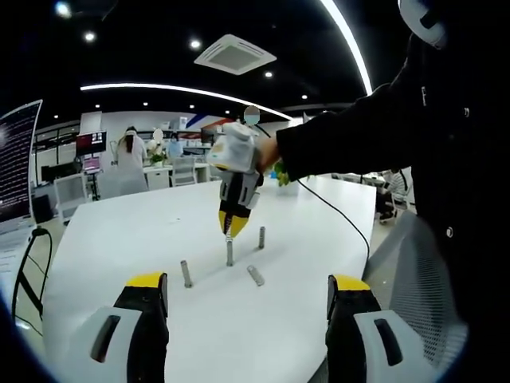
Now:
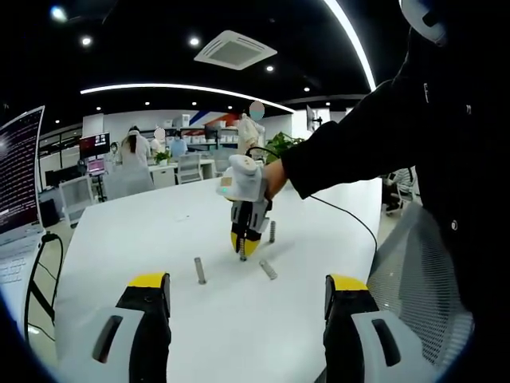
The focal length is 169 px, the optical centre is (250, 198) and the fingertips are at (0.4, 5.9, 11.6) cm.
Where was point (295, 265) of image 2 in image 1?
[284, 271]
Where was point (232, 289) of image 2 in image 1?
[221, 292]
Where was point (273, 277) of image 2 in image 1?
[260, 283]
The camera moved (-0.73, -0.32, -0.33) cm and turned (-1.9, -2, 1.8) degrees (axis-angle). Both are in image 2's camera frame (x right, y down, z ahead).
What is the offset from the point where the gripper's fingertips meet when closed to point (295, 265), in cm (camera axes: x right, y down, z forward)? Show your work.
In image 1: (284, 271)
Lens distortion: small
Corrected for the turn = (284, 271) rotated by (1.9, 2, -1.8) degrees = (292, 264)
Parallax in x = 292 − 295 = -3 px, too small to triangulate
Depth by eye ≈ 33.4 cm
Right of the camera ≈ 9.7 cm
Down from the camera ≈ 14.2 cm
From the fingertips = (right, down, depth) − fingertips = (9.7, 14.2, 33.4) − (0.4, 5.9, 11.6) = (9.3, 8.3, 21.8) cm
If I closed now, would that point be between the fingertips? no
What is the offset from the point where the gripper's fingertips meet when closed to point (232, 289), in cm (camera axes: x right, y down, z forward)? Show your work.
In image 1: (221, 292)
Lens distortion: too large to triangulate
Depth by eye ≈ 27.3 cm
Right of the camera ≈ -3.2 cm
Down from the camera ≈ 16.3 cm
From the fingertips = (right, down, depth) − fingertips = (-3.2, 16.3, 27.3) − (0.4, 5.9, 11.6) = (-3.6, 10.4, 15.7) cm
If I closed now, would that point be between the fingertips? no
